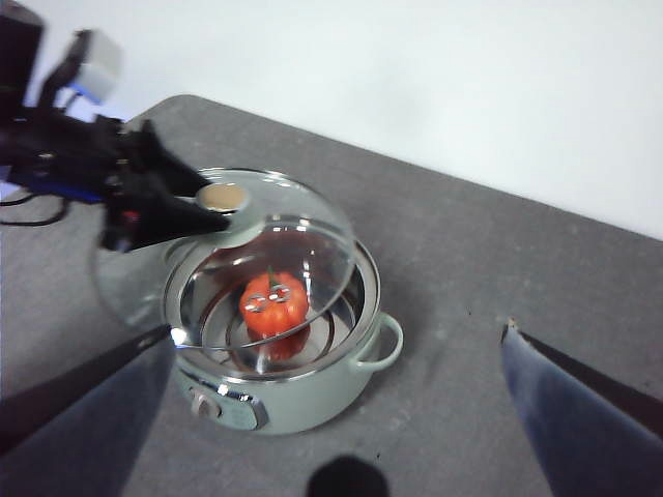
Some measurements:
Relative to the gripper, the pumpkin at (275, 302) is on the left.
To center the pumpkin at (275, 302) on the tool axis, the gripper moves 73 millimetres left and 179 millimetres down.
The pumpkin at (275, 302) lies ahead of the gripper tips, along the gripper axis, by 356 millimetres.
